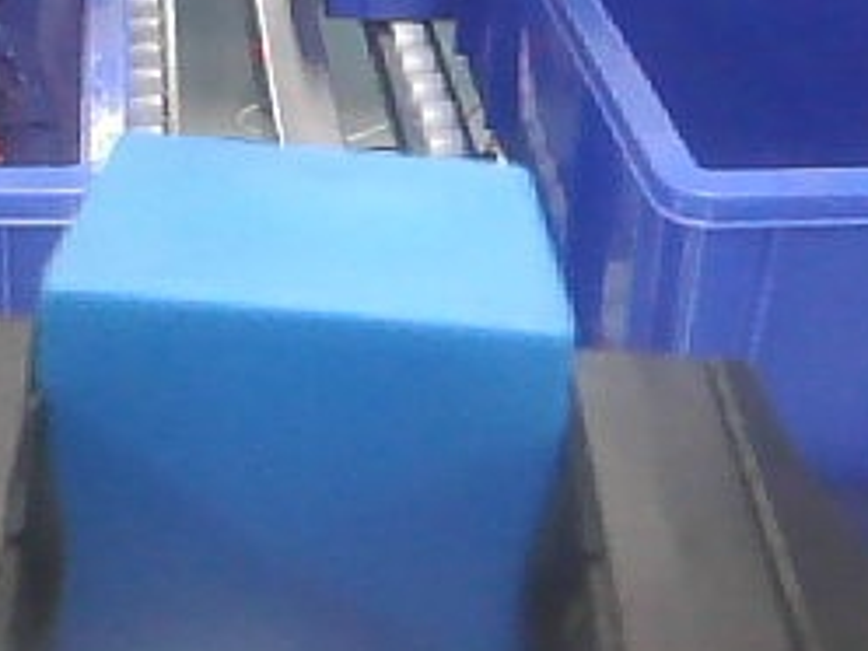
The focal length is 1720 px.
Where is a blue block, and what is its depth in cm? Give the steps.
Pixel: (306, 355)
Opposite edges: (55, 436), (550, 476)
Size in pixels = sqrt((550 - 55)^2 + (476 - 436)^2) = 497 px
Physical size: about 3.1 cm
Distance from the camera = focal length * physical size / size in pixels = 1720 * 3.1 / 497 = 10.7 cm
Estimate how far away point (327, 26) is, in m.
1.142
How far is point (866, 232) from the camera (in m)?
0.635
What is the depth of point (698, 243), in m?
0.633
